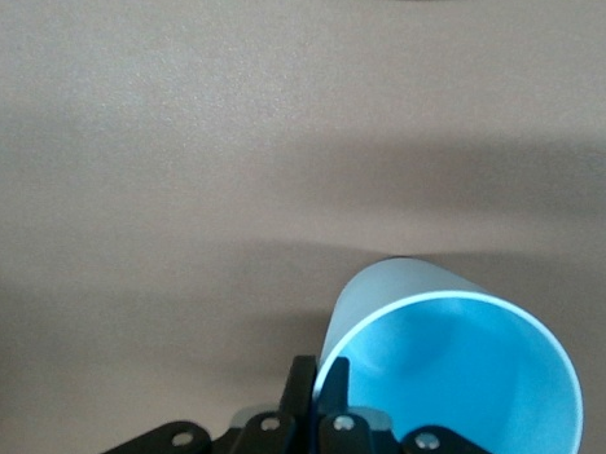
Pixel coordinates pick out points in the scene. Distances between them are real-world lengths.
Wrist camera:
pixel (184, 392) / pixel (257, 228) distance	0.085 m
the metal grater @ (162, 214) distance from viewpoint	not in this picture
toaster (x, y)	not in the image
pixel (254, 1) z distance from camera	0.198 m
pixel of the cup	(464, 380)
